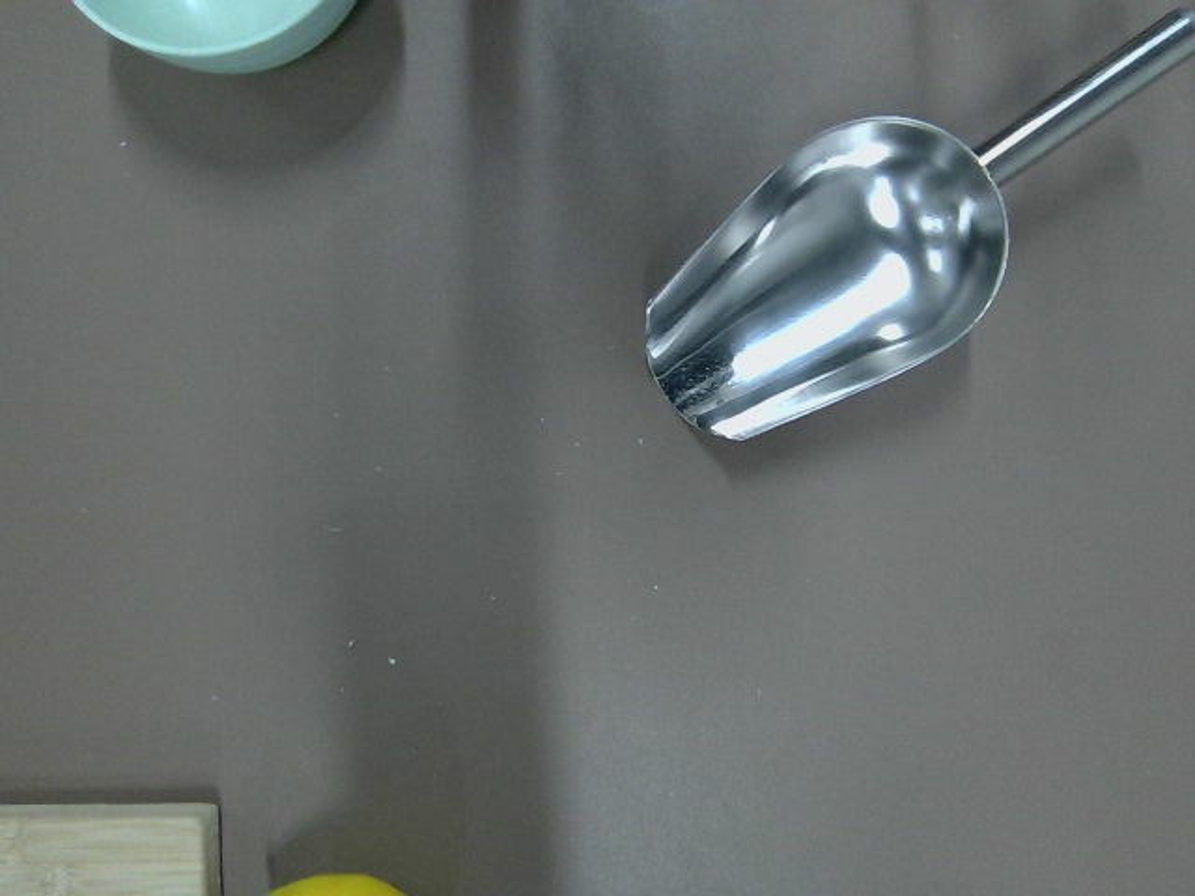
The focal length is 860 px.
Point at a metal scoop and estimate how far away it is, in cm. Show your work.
Position in the image: (856, 266)
Endpoints: (887, 119), (980, 314)
Apparent size = sqrt((980 - 887)^2 + (314 - 119)^2) = 216 px
Actual size ≈ 8.6 cm
Distance = focal length * actual size / apparent size = 860 * 8.6 / 216 = 34.2 cm
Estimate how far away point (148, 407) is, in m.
0.382
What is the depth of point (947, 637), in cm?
36.4
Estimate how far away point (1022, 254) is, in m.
0.372
